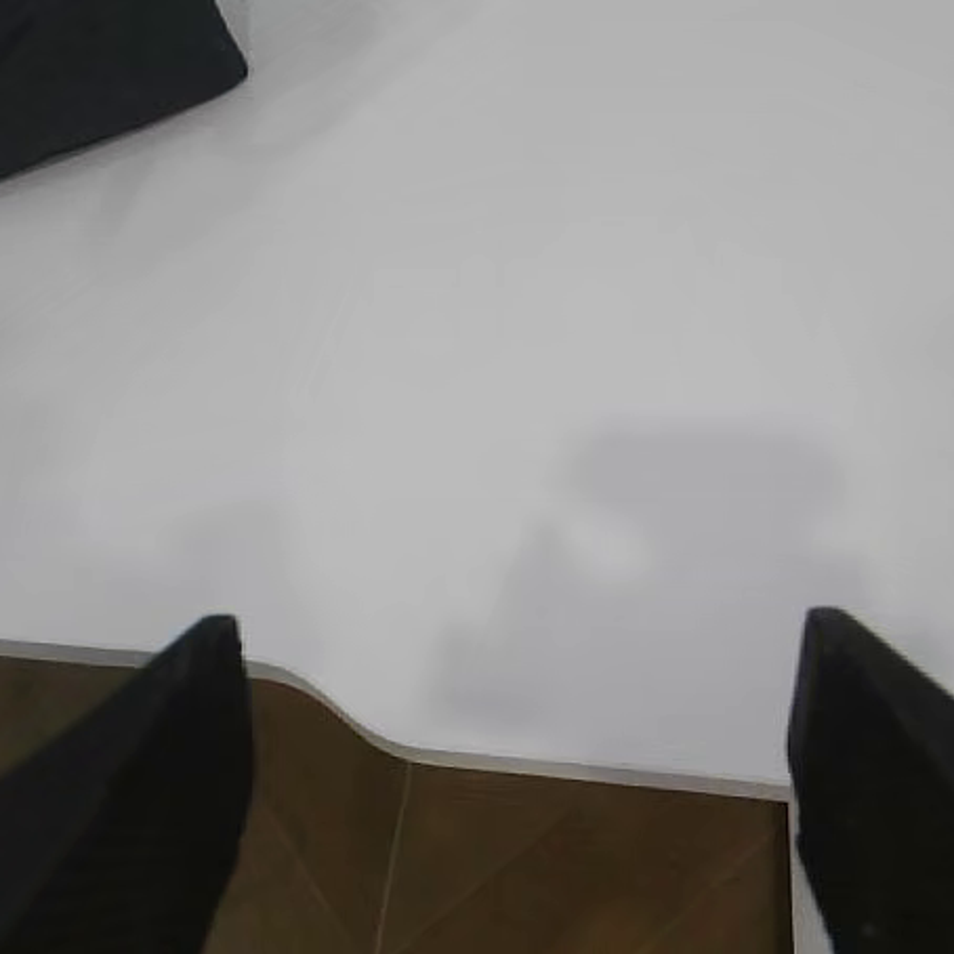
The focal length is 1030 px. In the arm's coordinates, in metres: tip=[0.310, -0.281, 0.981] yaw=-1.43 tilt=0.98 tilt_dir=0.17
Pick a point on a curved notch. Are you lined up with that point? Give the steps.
Curved notch: pixel (343, 713)
Where the gripper would land, going straight down: (538, 943)
Gap right in the picture ≈ -0.065 m
Gap up in the picture ≈ 0.075 m
Picture right, in the arm's axes = (cos(yaw), sin(yaw)) = (cos(-1.43), sin(-1.43)) = (0.140, -0.990)
Picture up, in the arm's axes = (-sin(yaw), cos(yaw)) = (0.990, 0.140)
Move = gap right × picture right + gap up × picture up = -0.065 × (0.140, -0.990) + 0.075 × (0.990, 0.140) = (0.065, 0.075) m
New position = tip + move = (0.310, -0.281) + (0.065, 0.075) = (0.375, -0.206) m
Length of the move = √(0.065² + 0.075²) = 0.099 m
Lined up (within 0.02 m)? 0.099 ≥ 0.02, so no
